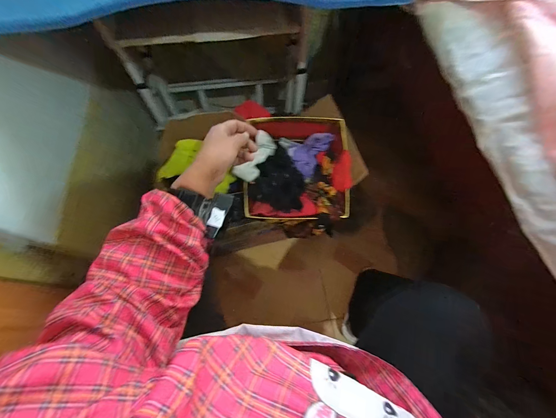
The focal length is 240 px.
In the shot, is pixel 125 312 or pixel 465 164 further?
pixel 465 164

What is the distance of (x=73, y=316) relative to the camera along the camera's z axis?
0.233m

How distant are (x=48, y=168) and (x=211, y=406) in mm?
814

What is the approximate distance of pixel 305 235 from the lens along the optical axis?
59.6cm

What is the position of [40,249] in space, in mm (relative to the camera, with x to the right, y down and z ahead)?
(-518, 88, 515)

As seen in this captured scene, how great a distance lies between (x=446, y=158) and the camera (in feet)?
2.531

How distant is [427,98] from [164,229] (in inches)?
35.41

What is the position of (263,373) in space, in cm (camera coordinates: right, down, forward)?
(-1.3, 14.9, 21.5)

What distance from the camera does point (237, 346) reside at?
0.692 ft

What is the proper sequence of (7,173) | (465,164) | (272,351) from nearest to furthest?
(272,351) → (7,173) → (465,164)

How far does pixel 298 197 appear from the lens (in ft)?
1.765

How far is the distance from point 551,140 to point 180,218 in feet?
1.716

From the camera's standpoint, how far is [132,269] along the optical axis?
288 millimetres

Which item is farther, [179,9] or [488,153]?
[179,9]

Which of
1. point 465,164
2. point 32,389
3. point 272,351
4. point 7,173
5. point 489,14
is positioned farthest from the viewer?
point 465,164

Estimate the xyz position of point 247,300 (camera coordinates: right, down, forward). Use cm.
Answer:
(-12.1, 36.5, 94.2)

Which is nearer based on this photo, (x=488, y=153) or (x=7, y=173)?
(x=488, y=153)

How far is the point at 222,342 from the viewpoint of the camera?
205mm

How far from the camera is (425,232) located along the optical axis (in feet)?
2.761

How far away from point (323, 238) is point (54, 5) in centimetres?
98.4

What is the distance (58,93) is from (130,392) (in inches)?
30.13

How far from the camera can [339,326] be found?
2.562 ft

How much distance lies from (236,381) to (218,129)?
35.0 cm
